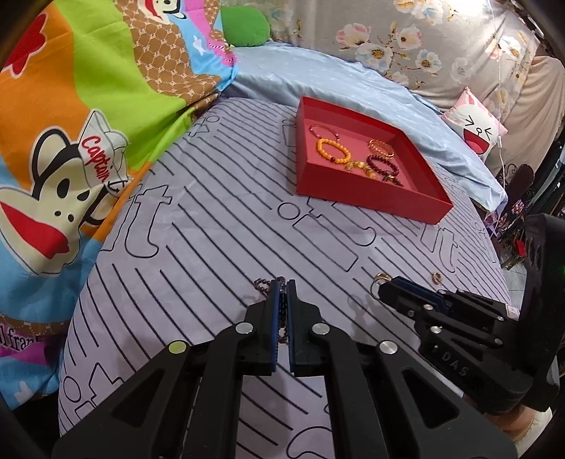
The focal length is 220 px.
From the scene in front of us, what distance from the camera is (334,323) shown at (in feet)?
0.579

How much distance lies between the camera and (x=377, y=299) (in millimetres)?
198

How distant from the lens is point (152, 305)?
14.8cm

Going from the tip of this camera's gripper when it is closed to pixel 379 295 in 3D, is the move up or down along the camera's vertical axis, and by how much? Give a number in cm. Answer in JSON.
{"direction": "down", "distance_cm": 2.2}

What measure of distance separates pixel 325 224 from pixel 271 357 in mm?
192

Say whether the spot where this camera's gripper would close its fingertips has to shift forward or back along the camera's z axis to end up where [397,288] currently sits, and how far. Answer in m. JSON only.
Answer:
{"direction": "forward", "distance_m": 0.022}

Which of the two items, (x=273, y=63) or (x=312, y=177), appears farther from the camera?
(x=273, y=63)

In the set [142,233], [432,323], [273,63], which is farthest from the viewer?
[273,63]

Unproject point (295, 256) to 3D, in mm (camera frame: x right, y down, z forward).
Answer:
(13, 26, 209)

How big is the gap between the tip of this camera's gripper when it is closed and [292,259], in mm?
76

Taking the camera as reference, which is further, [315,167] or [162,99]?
[162,99]

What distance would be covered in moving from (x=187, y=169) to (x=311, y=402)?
0.279 meters

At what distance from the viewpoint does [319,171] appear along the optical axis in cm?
22.8

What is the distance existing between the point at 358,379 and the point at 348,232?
20.5 cm

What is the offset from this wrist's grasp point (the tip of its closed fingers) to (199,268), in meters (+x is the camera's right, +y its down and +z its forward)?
(-0.072, 0.000, 0.048)

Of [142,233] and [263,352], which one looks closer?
[263,352]

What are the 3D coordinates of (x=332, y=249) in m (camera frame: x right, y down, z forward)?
(0.053, 0.021, 0.223)

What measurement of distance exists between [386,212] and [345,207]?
0.064 metres

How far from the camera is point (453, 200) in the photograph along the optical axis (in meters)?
0.366

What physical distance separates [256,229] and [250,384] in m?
0.144

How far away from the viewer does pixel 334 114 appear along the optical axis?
38.7cm

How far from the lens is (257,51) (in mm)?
687

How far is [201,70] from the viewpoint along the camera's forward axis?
0.373m

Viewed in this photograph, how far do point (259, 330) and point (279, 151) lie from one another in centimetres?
28.0

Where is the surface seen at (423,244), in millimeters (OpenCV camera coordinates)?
(198, 22, 259)

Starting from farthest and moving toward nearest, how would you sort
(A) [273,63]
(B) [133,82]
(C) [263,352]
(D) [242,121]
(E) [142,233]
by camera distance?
(A) [273,63], (D) [242,121], (B) [133,82], (E) [142,233], (C) [263,352]

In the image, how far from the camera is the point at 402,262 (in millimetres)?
233
